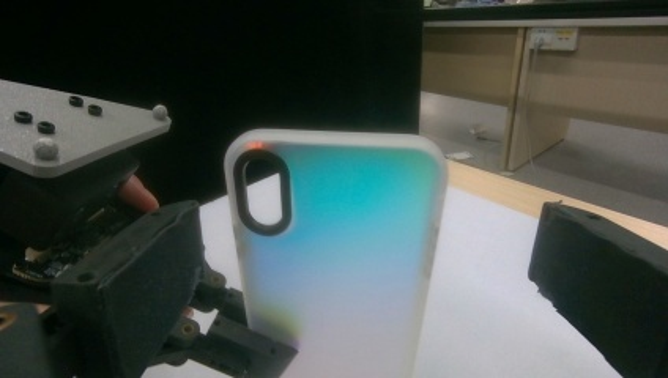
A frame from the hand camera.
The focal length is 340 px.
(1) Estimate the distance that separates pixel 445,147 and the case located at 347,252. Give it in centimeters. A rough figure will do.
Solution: approx. 208 cm
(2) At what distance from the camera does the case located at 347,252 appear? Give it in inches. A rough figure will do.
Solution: approx. 5 in
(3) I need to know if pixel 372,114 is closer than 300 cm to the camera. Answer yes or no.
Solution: yes
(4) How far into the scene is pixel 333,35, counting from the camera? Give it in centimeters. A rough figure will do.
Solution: approx. 140 cm
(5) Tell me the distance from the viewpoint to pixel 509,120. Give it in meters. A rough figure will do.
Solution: approx. 1.62 m
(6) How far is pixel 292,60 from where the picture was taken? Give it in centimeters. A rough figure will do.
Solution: approx. 130 cm
